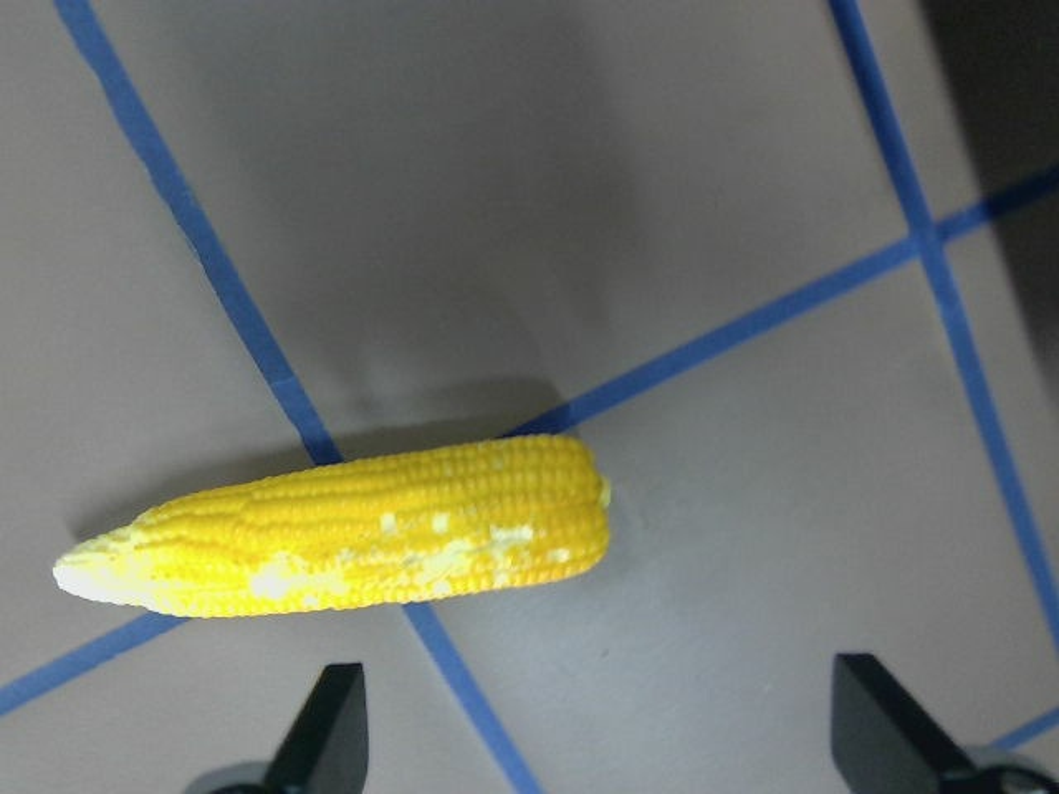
Question: Determine whether the corn is narrower than 2 cm. Yes or no?
Answer: No

Question: How long would the corn be if I held it up to a ruler? A rough figure will do.
Answer: 19 cm

